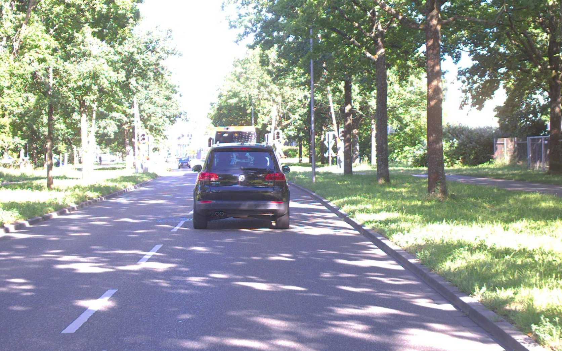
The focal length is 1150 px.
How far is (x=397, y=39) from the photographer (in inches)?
1589

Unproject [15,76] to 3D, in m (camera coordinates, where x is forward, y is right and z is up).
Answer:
(30.41, -7.01, 2.62)

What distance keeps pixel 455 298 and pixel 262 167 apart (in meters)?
9.37

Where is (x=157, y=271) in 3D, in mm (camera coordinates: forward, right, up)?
(14271, -1528, -1182)

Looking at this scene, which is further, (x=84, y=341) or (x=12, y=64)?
(x=12, y=64)

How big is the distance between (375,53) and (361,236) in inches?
835

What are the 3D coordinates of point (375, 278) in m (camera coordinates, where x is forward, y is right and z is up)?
(13.74, 1.13, -1.21)

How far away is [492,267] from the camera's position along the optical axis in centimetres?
1302

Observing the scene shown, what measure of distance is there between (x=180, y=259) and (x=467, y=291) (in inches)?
208

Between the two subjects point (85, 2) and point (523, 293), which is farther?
point (85, 2)

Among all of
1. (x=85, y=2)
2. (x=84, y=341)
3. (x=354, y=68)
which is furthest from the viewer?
(x=354, y=68)

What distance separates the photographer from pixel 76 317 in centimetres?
1049

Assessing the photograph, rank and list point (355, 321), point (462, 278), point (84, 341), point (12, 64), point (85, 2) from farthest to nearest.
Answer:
point (85, 2), point (12, 64), point (462, 278), point (355, 321), point (84, 341)

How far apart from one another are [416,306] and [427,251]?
182 inches

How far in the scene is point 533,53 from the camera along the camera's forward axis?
4814 centimetres

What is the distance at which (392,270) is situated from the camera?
14.7 m

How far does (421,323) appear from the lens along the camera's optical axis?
10171mm

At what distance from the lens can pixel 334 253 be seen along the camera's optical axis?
16.9 m

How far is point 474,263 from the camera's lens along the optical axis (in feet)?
43.8

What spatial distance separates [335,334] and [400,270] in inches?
215

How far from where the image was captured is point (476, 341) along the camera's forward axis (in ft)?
30.1

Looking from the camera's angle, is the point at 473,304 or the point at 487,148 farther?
the point at 487,148

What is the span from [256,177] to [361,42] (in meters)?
21.4
